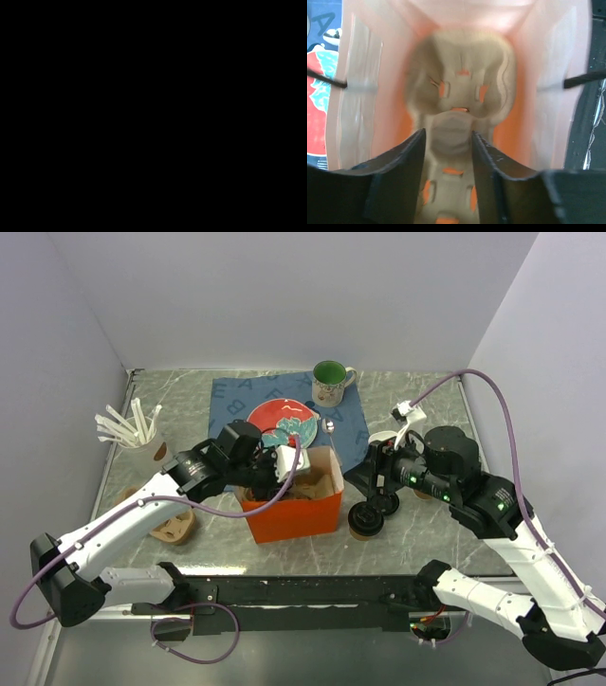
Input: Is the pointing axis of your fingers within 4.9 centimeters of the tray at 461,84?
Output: Yes
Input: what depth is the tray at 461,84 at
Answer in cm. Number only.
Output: 21.3
